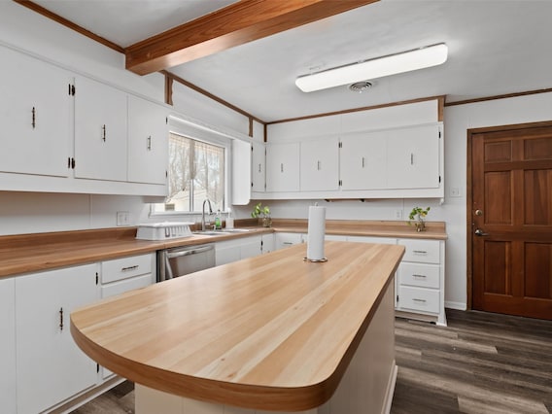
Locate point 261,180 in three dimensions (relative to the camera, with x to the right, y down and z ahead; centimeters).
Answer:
(-20, -38, 441)

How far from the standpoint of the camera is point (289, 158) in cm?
434

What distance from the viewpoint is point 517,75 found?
2.95 metres

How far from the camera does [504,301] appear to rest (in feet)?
11.3

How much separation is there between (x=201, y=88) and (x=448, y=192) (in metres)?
3.05

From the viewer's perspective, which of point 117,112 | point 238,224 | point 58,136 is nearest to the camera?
point 58,136

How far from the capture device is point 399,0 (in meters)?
1.87

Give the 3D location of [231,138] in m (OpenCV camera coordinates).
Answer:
(-0.57, -0.88, 3.95)

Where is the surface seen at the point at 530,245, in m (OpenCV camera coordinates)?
(2.72, 0.41, 3.36)

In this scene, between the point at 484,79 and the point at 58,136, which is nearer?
the point at 58,136

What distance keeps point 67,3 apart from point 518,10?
2.81 meters

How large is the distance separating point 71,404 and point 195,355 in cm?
184

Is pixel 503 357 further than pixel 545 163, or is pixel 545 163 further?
pixel 545 163

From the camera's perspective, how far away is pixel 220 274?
1284 millimetres

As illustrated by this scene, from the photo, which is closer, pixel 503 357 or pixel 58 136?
pixel 58 136

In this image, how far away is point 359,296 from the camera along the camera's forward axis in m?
0.98

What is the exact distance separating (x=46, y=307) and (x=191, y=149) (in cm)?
231

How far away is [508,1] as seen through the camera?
6.23 feet

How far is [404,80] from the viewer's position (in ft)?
9.92

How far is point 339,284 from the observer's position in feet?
3.74

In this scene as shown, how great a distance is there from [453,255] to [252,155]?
9.05ft

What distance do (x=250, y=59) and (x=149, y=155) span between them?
1.18m

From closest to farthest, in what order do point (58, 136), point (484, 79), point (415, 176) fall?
point (58, 136), point (484, 79), point (415, 176)
